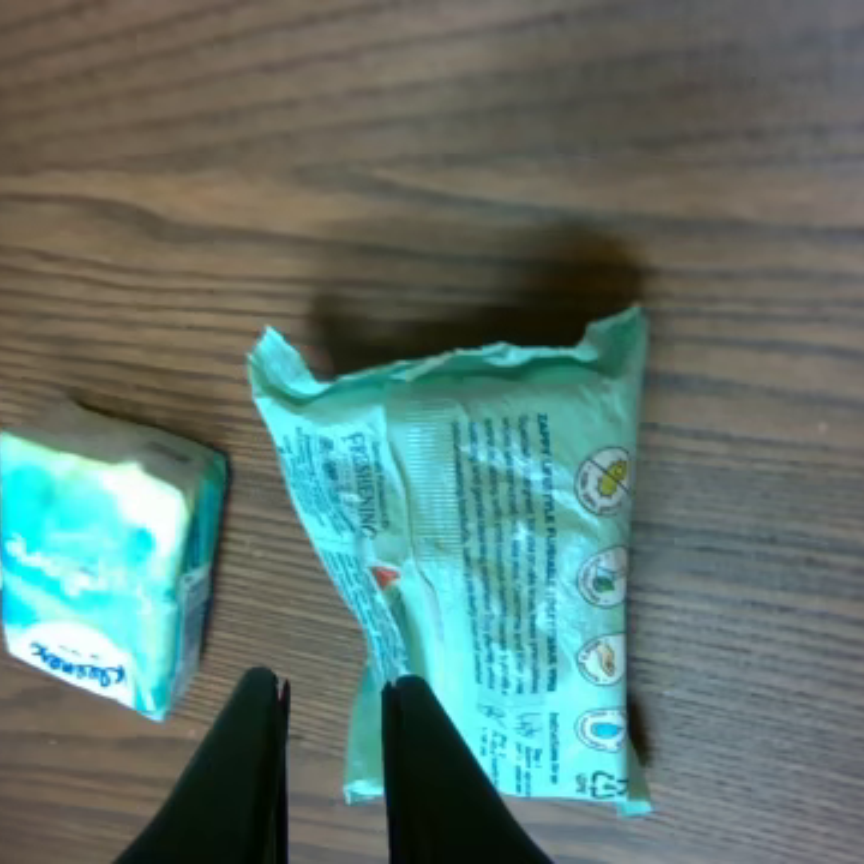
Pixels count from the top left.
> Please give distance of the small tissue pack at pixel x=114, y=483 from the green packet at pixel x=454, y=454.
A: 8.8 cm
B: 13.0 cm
A: 8.8 cm
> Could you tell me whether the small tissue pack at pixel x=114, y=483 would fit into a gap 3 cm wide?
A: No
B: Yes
A: No
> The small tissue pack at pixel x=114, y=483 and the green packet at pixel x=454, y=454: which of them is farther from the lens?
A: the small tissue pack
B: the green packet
A: the small tissue pack
